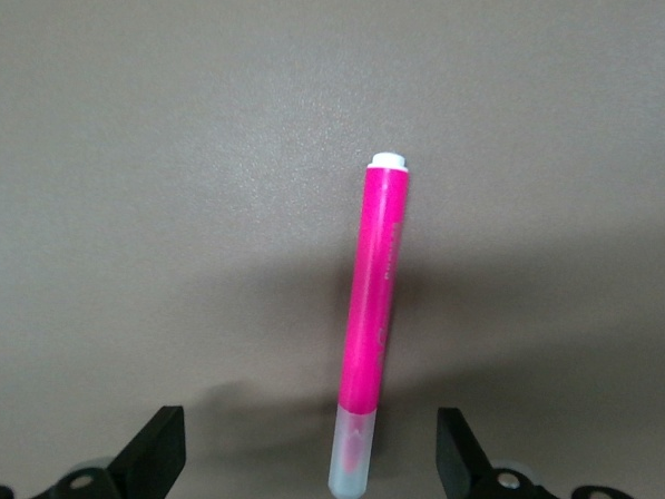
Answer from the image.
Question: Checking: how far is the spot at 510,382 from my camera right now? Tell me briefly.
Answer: Roughly 0.164 meters from the viewpoint.

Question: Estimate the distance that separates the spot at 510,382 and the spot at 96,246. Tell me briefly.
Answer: I'd say 0.171 meters.

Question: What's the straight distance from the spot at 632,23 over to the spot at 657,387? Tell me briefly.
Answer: approx 0.133 meters

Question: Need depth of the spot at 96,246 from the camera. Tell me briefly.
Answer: About 0.172 meters from the camera.

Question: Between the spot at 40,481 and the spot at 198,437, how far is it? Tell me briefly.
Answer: The distance is about 0.073 meters.

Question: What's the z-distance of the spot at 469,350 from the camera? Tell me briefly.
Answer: Roughly 0.164 meters from the viewpoint.

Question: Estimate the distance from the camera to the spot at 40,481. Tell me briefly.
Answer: It's about 0.183 meters away.

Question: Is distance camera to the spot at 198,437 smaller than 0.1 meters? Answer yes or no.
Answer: no

